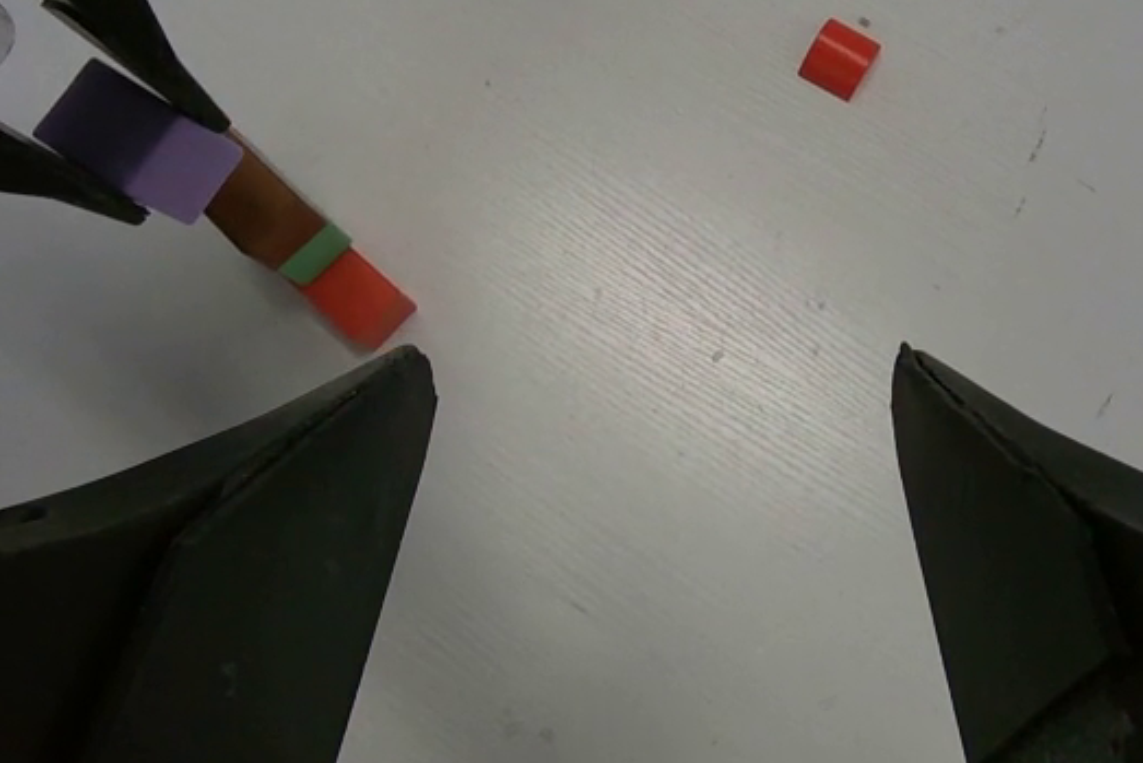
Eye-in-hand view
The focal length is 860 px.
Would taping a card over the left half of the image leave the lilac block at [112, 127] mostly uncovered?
no
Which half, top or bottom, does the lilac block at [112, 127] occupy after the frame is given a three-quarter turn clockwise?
bottom
